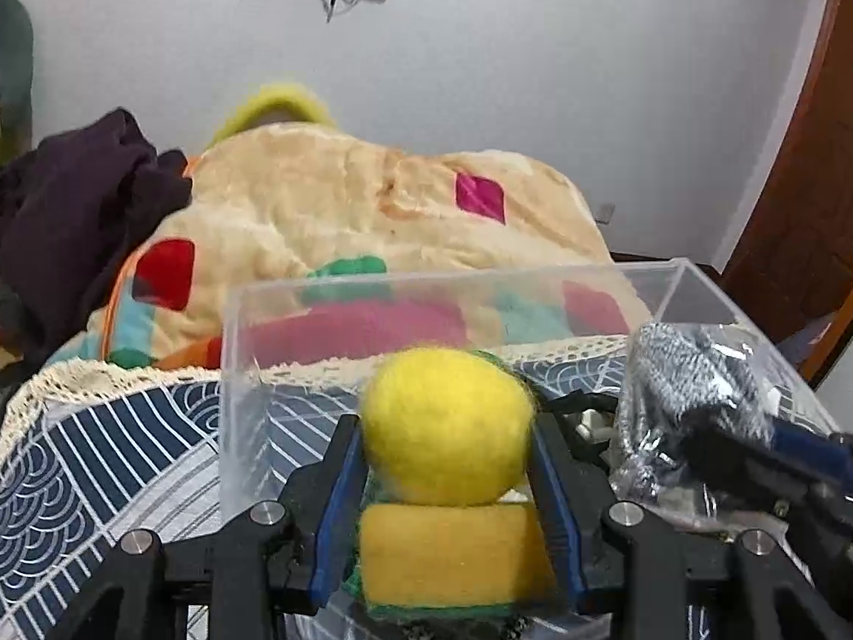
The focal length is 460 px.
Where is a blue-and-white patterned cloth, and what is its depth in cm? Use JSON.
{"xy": [93, 474], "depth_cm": 16.2}
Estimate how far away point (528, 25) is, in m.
1.259
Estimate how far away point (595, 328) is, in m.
0.275
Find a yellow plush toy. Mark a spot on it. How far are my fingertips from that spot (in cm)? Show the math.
Where the fingertips would meet: at (449, 431), depth: about 13.1 cm
Yellow plush toy: at (447, 420), depth: about 10.1 cm
Forward = object depth - fingertip depth = 10.1 - 13.1 = -3.0 cm
Right of the fingertips: about -0.1 cm
Down from the fingertips: about -1.0 cm
Total distance = sqrt(forward^2 + right^2 + down^2) = sqrt((-3.0)^2 + (-0.1)^2 + (-1.0)^2) = 3.2 cm
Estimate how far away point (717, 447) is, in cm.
11.7
